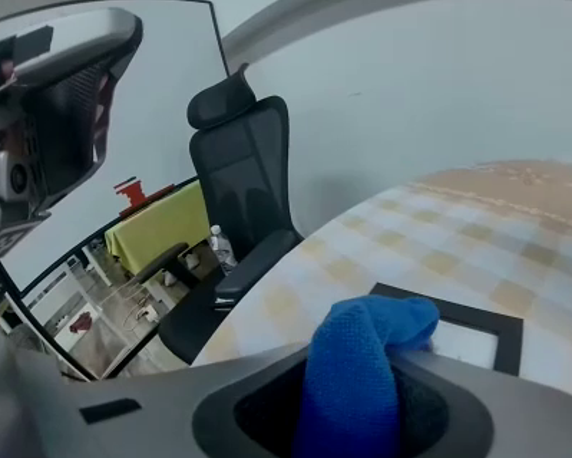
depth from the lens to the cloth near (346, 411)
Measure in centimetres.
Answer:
6.6 centimetres
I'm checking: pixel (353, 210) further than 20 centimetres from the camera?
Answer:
yep
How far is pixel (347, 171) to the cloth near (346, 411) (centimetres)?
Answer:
111.5 centimetres
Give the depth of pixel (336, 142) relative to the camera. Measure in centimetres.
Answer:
103.7 centimetres
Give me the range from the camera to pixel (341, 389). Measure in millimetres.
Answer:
69 millimetres
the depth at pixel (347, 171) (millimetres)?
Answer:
1075 millimetres
